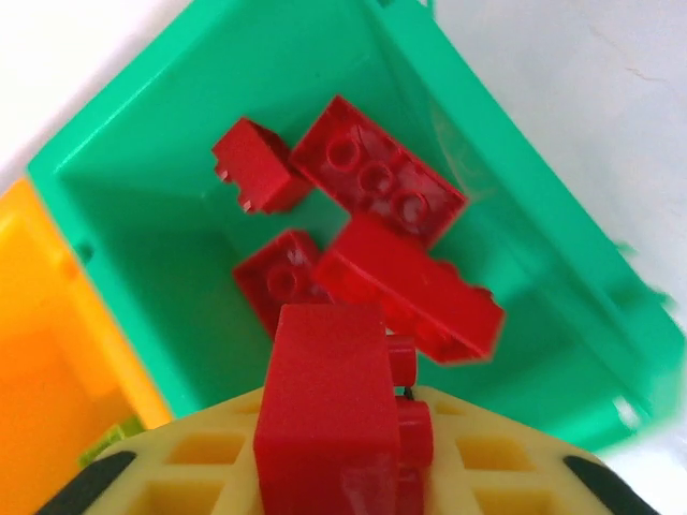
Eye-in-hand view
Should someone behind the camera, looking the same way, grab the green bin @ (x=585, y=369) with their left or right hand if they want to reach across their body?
left

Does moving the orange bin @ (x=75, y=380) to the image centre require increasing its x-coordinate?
yes

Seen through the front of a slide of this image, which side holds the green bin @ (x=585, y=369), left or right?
right

